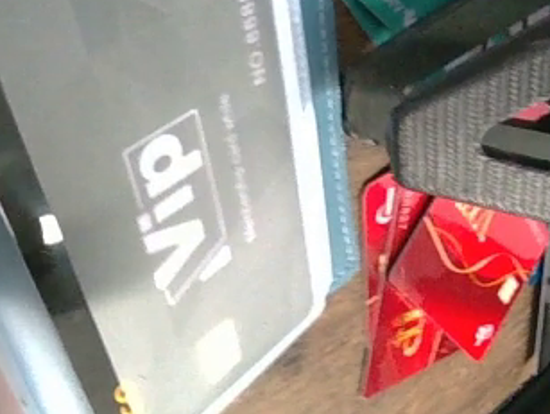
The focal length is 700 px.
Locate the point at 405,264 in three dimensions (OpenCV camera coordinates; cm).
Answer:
(3.5, 1.6, 19.1)

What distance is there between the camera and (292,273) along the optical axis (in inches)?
5.61

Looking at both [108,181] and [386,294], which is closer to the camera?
[108,181]

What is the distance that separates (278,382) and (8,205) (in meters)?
0.099

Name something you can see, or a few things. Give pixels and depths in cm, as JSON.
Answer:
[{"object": "black VIP card", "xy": [144, 199], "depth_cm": 10.7}]

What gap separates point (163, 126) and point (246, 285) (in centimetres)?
3.9

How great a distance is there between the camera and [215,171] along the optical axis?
11.7 cm

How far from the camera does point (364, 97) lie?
0.496 ft

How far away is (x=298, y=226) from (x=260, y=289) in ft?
0.048

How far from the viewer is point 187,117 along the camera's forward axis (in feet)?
0.356

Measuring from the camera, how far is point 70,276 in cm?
9.9

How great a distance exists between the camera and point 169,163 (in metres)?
0.109

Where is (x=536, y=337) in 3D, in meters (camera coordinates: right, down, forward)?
(0.114, 0.058, 0.307)

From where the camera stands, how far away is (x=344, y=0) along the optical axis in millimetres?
148

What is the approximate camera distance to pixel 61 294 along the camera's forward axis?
0.324ft

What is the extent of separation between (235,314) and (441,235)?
0.291 ft

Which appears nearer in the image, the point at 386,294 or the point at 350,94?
the point at 350,94

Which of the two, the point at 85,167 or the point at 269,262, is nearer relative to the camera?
the point at 85,167
